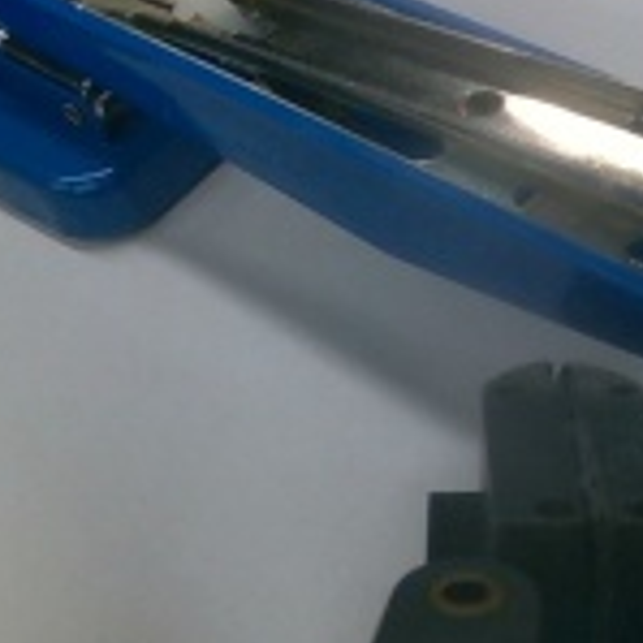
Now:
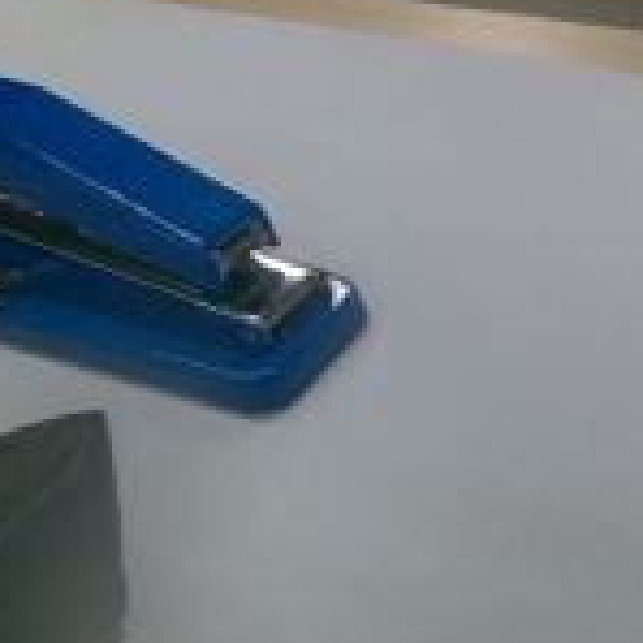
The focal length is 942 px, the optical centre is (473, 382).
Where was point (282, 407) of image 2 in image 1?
[121, 240]
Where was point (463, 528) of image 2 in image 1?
[367, 506]
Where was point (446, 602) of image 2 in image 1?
out of view
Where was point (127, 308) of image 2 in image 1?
out of view
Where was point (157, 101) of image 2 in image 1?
out of view
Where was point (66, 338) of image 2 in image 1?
out of view
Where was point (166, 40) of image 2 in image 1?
out of view
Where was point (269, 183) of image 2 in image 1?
out of view
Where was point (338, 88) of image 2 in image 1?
out of view
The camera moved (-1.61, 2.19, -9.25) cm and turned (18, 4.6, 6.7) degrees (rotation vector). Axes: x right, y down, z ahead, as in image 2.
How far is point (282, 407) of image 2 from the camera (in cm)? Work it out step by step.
In image 1: (121, 240)
Lens distortion: small
With the camera's turn undone = (121, 240) rotated by (-18, -4.6, -6.7) degrees = (31, 587)
Parallax in x = 31 - 282 = -251 px
Pixels from centre = 31 - 473 = -442 px
Depth = (focal length * move right - pixels from centre * move ahead) / parallax = (942 * (-1.61) - (-442) * (-9.25)) / (-251) = (-1516.62 - 4088.5) / (-251) = -5605.12 / (-251) = 22.3 cm
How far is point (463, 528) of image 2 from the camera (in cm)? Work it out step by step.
In image 1: (367, 506)
Lens distortion: small
With the camera's turn undone = (367, 506) rotated by (-18, -4.6, -6.7) degrees = (310, 853)
Parallax in y = 853 - 528 = 325 px
Pixels from centre = 853 - 382 = 471 px
Depth = (focal length * move down - pixels from centre * move ahead) / parallax = (942 * 2.19 - 471 * (-9.25)) / 325 = (2062.98 - (-4356.75)) / 325 = 6419.73 / 325 = 19.8 cm
